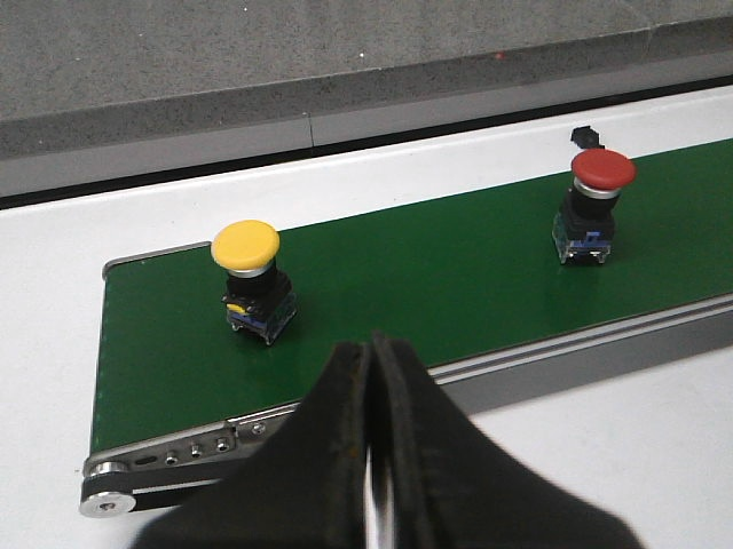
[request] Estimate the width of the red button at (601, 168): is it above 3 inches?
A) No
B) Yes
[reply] A) No
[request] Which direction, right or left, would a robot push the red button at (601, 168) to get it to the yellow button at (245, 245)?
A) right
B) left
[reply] B) left
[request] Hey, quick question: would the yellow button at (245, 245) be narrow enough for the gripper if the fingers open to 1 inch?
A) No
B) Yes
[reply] A) No
